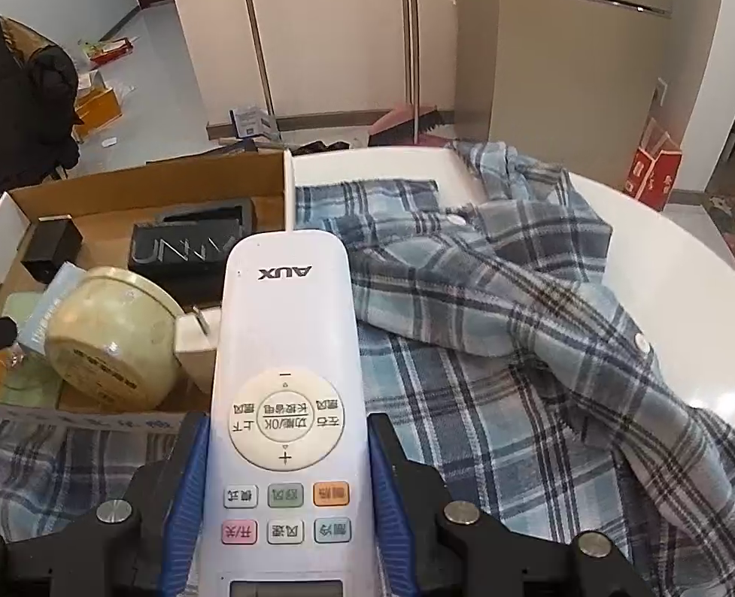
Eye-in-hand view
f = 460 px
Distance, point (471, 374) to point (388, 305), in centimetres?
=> 6.2 centimetres
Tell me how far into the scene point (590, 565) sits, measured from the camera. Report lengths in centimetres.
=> 6.4 centimetres
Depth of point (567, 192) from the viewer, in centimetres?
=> 29.6 centimetres
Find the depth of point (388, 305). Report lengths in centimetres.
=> 26.9 centimetres
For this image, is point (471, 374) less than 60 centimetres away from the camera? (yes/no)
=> yes
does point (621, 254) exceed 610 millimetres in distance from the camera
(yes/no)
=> no
